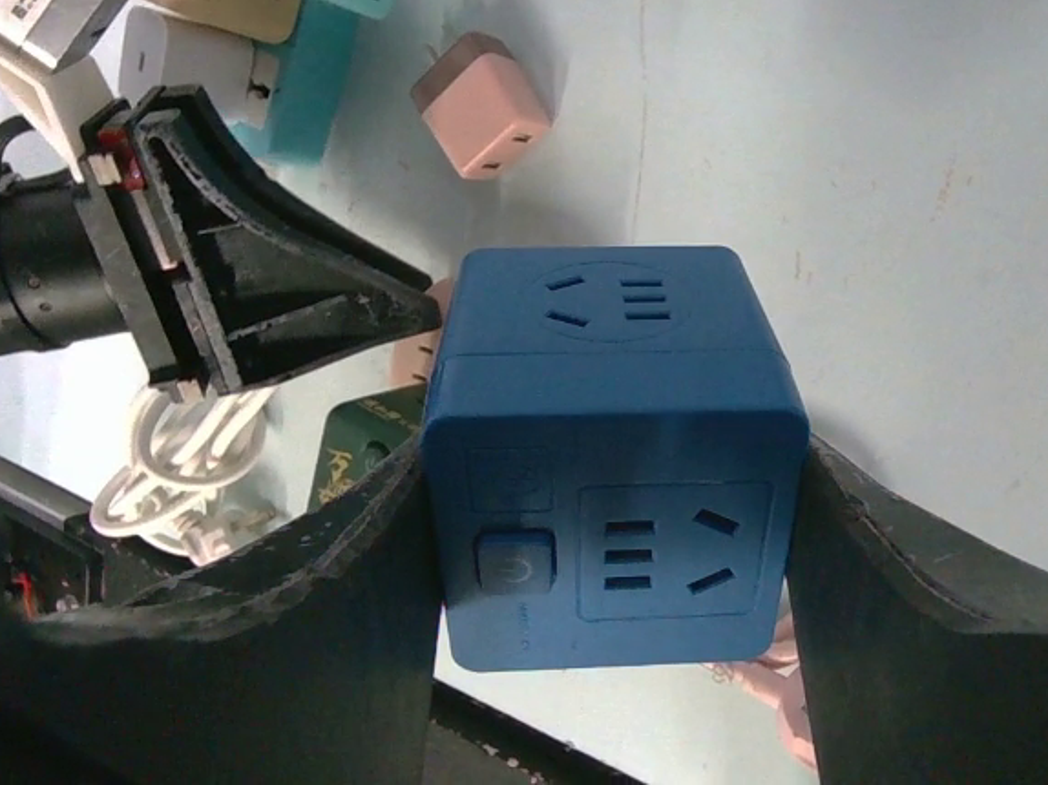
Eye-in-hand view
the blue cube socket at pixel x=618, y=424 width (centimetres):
5.7
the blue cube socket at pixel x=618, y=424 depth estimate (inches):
4.5
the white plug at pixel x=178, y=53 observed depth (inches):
12.6
